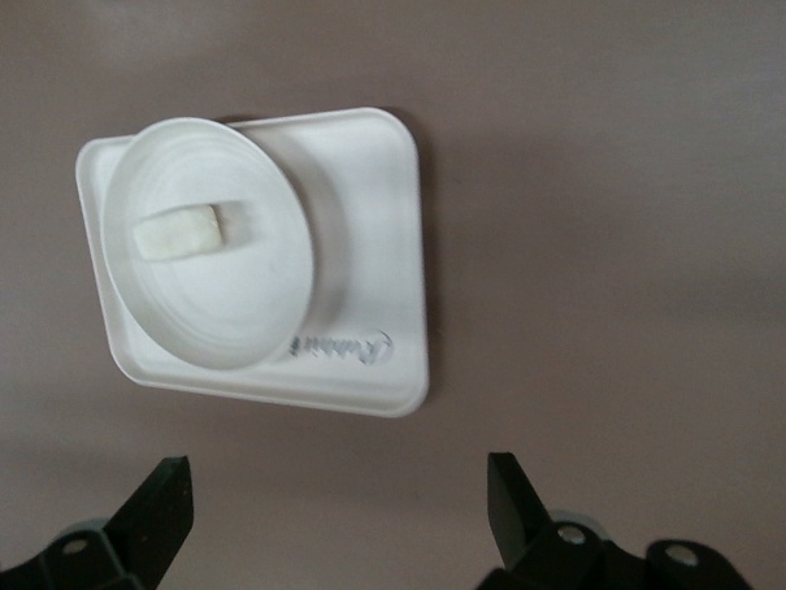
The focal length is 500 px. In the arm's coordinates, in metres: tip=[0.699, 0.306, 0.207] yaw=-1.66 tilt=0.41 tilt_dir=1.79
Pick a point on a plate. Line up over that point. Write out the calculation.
Plate: at (224, 309)
Where the gripper would land: (468, 300)
Error right in the image: about -0.205 m
Error up in the image: about -0.025 m
Image right, in the arm's axes = (cos(yaw), sin(yaw)) = (cos(-1.66), sin(-1.66)) = (-0.089, -0.996)
Image up, in the arm's axes = (-sin(yaw), cos(yaw)) = (0.996, -0.089)
Move = error right * image right + error up * image up = -0.205 * (-0.089, -0.996) + (-0.025) * (0.996, -0.089) = (-0.007, 0.206) m
Target = tip + move = (0.699, 0.306) + (-0.007, 0.206) = (0.692, 0.512) m
Length of the move = sqrt((-0.007)^2 + 0.206^2) = 0.206 m
Lined up before the move (within 0.02 m)? 0.206 >= 0.02, so no
